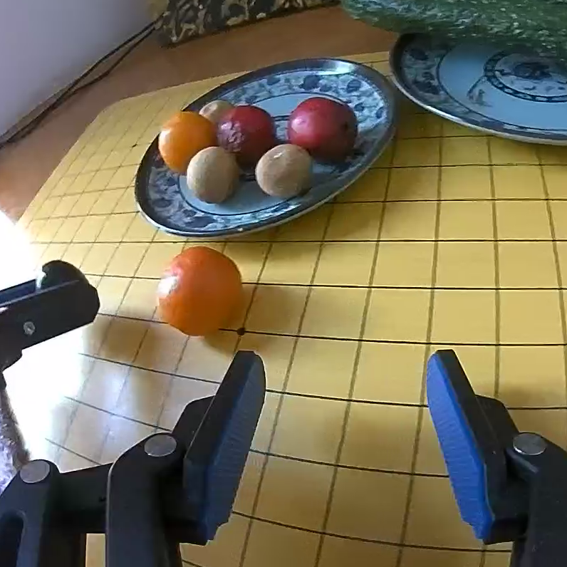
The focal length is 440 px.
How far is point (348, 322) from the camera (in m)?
0.153
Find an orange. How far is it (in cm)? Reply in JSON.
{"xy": [198, 288], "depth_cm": 14.6}
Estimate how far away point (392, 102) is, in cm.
20.4
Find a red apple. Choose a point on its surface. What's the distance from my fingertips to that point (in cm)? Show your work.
Where the fingertips would meet: pixel (352, 368), depth ≈ 12.9 cm
Red apple: pixel (246, 131), depth ≈ 19.7 cm
Ahead = object depth - fingertip depth = 19.7 - 12.9 = 6.8 cm
Right of the fingertips ≈ -4.9 cm
Down from the fingertips ≈ -9.1 cm
Straight-line distance = sqrt(ahead^2 + right^2 + down^2) = sqrt(6.8^2 + (-4.9)^2 + (-9.1)^2) = 12.4 cm
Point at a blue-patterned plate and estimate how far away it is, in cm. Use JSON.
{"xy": [162, 192], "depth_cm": 21.6}
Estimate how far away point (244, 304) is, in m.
0.168
